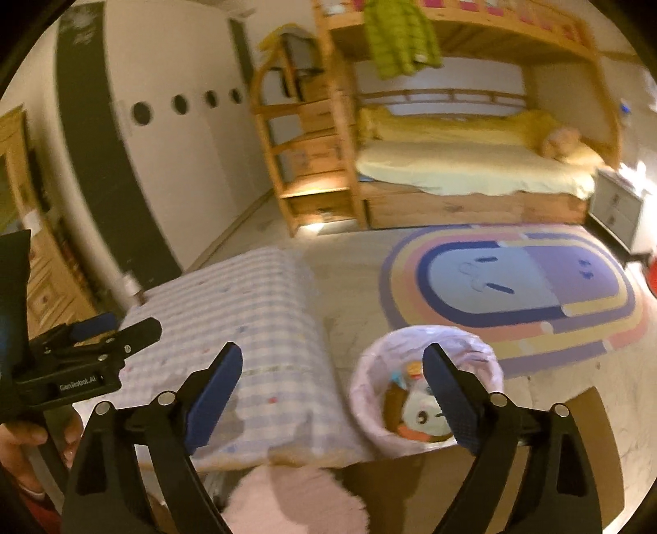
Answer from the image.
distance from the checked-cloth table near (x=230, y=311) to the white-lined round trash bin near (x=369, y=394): 11.3 in
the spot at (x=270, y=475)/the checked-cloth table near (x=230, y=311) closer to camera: the spot at (x=270, y=475)
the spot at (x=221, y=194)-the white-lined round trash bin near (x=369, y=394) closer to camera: the white-lined round trash bin near (x=369, y=394)
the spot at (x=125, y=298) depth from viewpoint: 43.3 in
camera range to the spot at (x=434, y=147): 58.3 in
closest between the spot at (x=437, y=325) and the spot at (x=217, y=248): the spot at (x=437, y=325)
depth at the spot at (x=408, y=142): 67.1 in
